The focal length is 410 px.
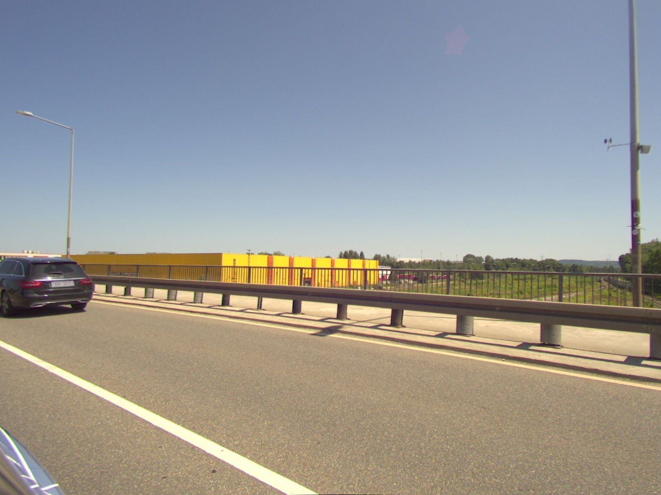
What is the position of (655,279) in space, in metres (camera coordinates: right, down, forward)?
(5.76, 0.56, 7.11)

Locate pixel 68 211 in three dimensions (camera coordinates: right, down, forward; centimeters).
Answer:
(-1461, -196, 2349)

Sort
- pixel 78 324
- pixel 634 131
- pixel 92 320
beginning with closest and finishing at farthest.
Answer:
pixel 634 131, pixel 78 324, pixel 92 320

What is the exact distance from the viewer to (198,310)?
34.1 ft

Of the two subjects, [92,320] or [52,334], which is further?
[92,320]

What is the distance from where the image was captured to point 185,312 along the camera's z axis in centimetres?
1035

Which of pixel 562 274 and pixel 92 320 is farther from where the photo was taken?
pixel 92 320

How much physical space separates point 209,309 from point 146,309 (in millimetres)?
1901

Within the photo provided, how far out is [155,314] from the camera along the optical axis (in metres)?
10.4

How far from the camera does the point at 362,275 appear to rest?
37.6 feet

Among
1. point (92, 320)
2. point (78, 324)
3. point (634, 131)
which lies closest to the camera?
point (634, 131)

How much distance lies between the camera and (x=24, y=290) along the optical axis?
9810 millimetres

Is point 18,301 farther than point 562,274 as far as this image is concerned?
Yes

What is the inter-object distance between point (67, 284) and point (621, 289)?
39.1ft

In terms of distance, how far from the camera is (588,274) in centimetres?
791

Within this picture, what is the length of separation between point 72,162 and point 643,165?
86.3 feet

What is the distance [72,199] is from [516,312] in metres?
25.0

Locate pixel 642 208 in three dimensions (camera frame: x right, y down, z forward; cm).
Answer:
(588, -71, 757)

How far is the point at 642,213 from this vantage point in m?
7.58

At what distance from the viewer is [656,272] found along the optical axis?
7.18m

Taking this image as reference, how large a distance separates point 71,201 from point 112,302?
1394 cm

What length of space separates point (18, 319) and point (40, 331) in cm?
234

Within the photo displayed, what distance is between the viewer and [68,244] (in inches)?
924
